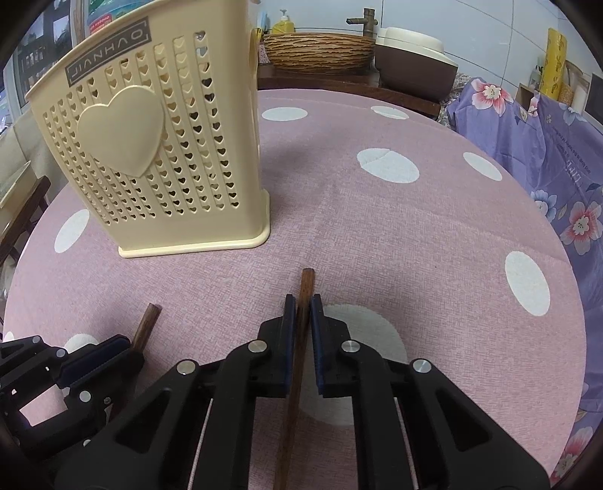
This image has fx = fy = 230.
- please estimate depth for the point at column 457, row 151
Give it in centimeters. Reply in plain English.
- In this image, the depth of the point at column 457, row 151 is roughly 26.6 centimeters.
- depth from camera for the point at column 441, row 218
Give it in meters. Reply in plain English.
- The point at column 441, row 218 appears at a camera distance of 0.175 meters.
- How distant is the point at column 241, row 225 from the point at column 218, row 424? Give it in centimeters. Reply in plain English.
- Straight-line distance, the point at column 218, row 424 to the point at column 241, row 225: 11.6 centimeters.
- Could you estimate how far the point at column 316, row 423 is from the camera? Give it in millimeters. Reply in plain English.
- The camera is separated from the point at column 316, row 423 by 88 millimeters.
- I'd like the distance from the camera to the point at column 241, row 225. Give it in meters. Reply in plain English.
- From the lens, the point at column 241, row 225 is about 0.142 meters away.
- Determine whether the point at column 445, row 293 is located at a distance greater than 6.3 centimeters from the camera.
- yes
